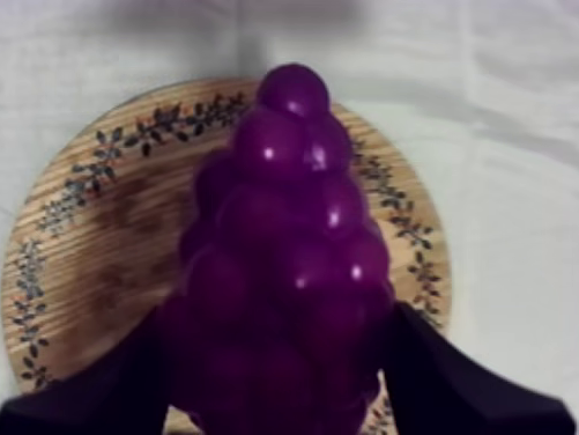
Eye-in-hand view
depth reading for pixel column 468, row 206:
30.7 cm
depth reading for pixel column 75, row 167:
23.7 cm
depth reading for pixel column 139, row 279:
26.1 cm
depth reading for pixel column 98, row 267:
25.2 cm
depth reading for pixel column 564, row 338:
35.8 cm
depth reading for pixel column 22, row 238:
23.3 cm
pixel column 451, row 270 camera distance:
31.1 cm
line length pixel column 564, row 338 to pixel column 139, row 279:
37.3 cm
